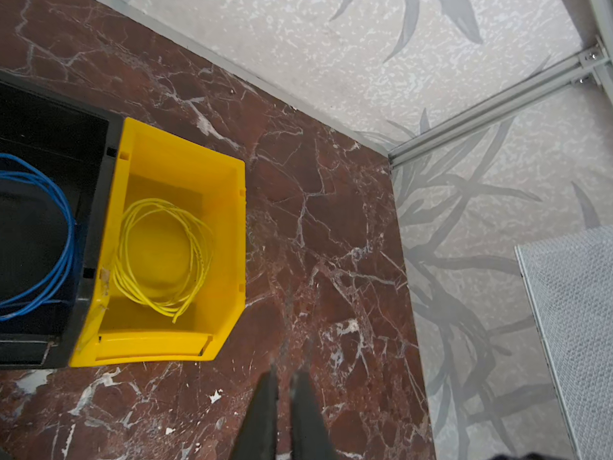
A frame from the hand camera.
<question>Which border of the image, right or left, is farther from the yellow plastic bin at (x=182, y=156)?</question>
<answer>right</answer>
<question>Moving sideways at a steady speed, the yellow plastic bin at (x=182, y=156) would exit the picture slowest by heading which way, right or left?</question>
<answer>right</answer>
